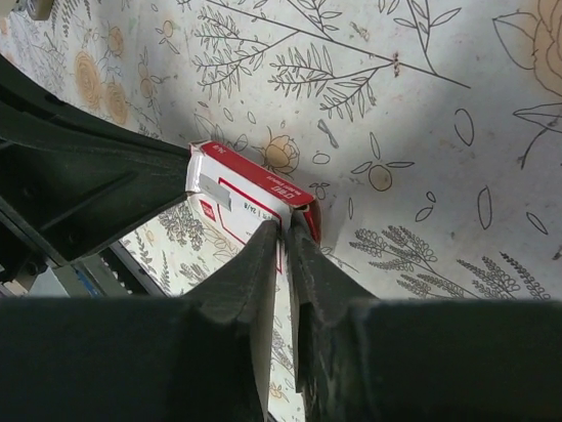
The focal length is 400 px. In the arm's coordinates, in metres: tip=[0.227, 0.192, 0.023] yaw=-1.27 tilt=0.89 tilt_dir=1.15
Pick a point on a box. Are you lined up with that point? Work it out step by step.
Box: pixel (233, 194)
Where the gripper would land if it went straight down: (316, 214)
Offset right in the image ≈ -0.027 m
Offset up in the image ≈ 0.007 m
Image right, in the arm's axes = (cos(yaw), sin(yaw)) = (cos(-1.27), sin(-1.27)) = (0.296, -0.955)
Image up, in the arm's axes = (-sin(yaw), cos(yaw)) = (0.955, 0.296)
Move = offset right × image right + offset up × image up = -0.027 × (0.296, -0.955) + 0.007 × (0.955, 0.296) = (-0.001, 0.028) m
Goal = tip + move = (0.227, 0.192) + (-0.001, 0.028) = (0.226, 0.220) m
Length of the move = √((-0.001)² + 0.028²) = 0.028 m
Lined up (within 0.02 m)? 0.028 ≥ 0.02, so no
